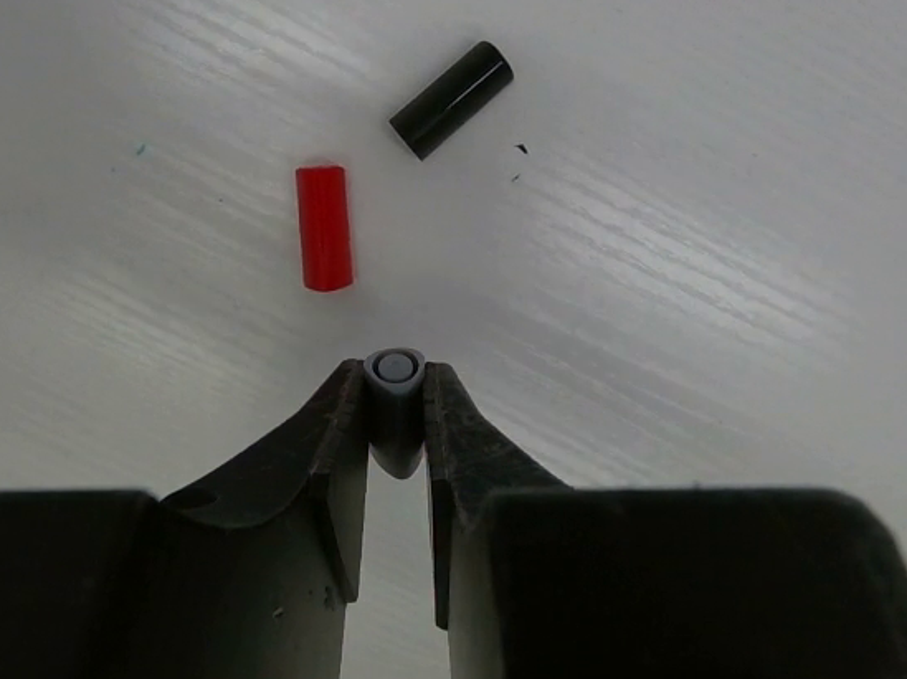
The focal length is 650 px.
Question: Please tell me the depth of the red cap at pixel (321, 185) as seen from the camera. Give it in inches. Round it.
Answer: 6 in

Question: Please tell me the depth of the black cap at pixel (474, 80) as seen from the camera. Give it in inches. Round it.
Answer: 6 in

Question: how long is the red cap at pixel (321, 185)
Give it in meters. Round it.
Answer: 0.03 m

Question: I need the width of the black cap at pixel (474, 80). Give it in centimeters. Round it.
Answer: 1 cm

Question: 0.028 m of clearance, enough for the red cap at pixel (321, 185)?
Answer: yes

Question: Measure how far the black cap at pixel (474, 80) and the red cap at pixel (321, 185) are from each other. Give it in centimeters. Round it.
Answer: 4 cm

